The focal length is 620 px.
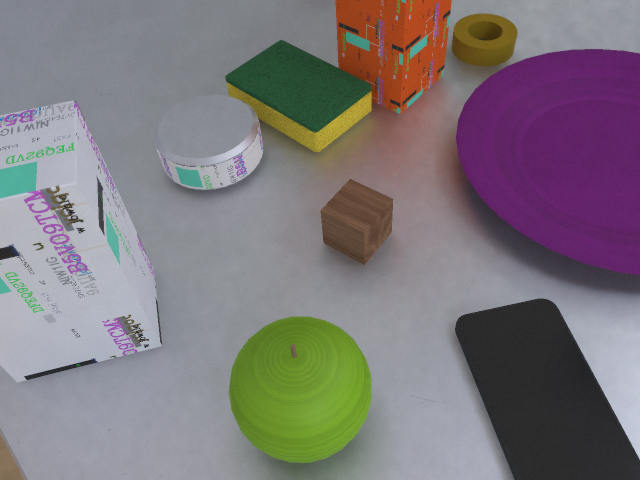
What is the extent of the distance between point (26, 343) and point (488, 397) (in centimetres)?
27.8

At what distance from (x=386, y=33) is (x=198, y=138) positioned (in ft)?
0.56

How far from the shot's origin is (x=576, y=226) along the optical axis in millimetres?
441

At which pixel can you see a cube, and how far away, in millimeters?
(357, 221), 420 millimeters

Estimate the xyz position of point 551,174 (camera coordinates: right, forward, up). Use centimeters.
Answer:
(18.0, 48.1, 5.1)

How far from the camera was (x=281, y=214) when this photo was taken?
0.48 metres

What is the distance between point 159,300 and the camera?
1.423ft

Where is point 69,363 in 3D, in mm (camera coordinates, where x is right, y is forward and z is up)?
(-161, 398, -80)

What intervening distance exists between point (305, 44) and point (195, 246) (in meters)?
0.27

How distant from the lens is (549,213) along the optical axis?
0.45 metres

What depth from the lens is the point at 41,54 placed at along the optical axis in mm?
635

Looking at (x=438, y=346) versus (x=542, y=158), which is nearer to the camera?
(x=438, y=346)

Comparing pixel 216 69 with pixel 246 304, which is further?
pixel 216 69

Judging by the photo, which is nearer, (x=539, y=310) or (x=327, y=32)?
(x=539, y=310)

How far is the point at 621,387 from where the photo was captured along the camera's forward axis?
1.224ft

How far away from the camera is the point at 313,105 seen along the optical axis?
512 millimetres

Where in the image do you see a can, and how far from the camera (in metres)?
[209, 142], 0.482 metres

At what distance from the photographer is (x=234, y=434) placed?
369 millimetres

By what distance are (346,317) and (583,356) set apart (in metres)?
0.15

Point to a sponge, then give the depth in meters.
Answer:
[301, 94], 0.522 meters
